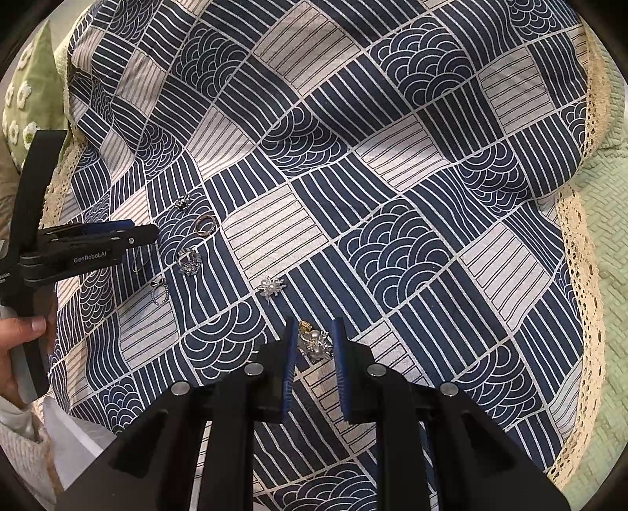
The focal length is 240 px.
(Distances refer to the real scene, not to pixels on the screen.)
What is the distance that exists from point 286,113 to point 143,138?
0.701 feet

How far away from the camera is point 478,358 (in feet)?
0.455

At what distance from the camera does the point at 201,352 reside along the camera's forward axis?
0.558ft

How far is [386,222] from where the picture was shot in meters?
0.192

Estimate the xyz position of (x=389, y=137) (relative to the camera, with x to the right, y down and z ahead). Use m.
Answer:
(0.074, -0.120, 0.203)

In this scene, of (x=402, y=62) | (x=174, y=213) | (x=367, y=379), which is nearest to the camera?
(x=367, y=379)

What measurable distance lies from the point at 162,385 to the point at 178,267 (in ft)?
0.360

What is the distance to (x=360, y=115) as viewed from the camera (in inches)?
7.44

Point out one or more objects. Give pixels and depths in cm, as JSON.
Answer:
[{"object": "pearl brooch", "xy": [314, 342], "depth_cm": 16.7}]

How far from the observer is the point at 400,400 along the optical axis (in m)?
0.062

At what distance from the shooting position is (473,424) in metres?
0.049

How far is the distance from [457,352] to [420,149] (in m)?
0.186

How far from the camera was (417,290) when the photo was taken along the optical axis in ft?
0.562

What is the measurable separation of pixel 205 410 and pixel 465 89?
0.272m

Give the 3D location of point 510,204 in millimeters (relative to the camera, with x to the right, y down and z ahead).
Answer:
(201, -59, 180)

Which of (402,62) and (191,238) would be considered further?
(191,238)

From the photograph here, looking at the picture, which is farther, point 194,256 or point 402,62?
point 194,256

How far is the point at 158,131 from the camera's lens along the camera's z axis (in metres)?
0.237
